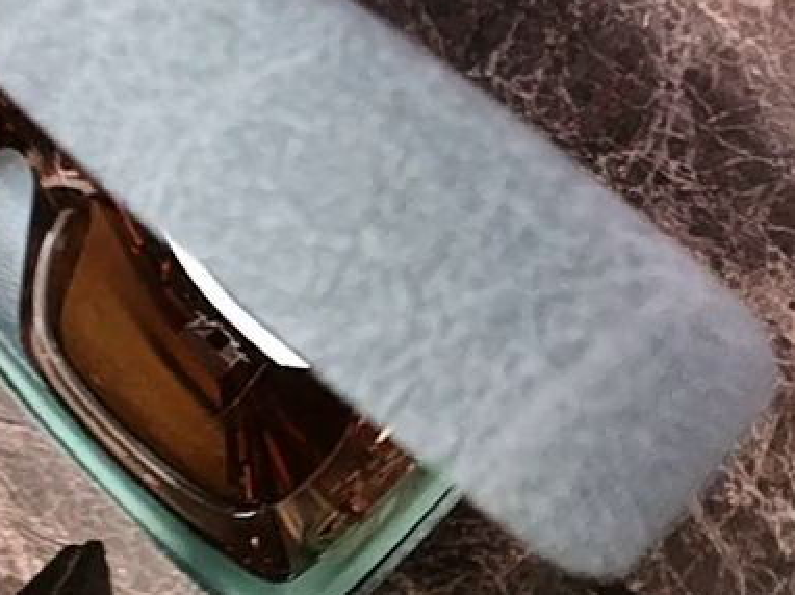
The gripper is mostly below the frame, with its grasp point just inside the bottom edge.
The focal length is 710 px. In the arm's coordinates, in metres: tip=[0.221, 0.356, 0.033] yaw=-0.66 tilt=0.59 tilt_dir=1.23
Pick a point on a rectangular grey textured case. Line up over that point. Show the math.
Rectangular grey textured case: pixel (490, 304)
Where the gripper would land: (328, 575)
Error right in the picture ≈ 0.022 m
Error up in the picture ≈ 0.041 m
Picture right, in the arm's axes = (cos(yaw), sin(yaw)) = (cos(-0.66), sin(-0.66)) = (0.790, -0.613)
Picture up, in the arm's axes = (-sin(yaw), cos(yaw)) = (0.613, 0.790)
Move = error right * picture right + error up * picture up = 0.022 * (0.790, -0.613) + 0.041 * (0.613, 0.790) = (0.043, 0.019) m
Target = tip + move = (0.221, 0.356) + (0.043, 0.019) = (0.264, 0.375) m
Distance to move = sqrt(0.043^2 + 0.019^2) = 0.047 m
Lined up to begin with (within 0.02 m)? 0.047 >= 0.02, so no
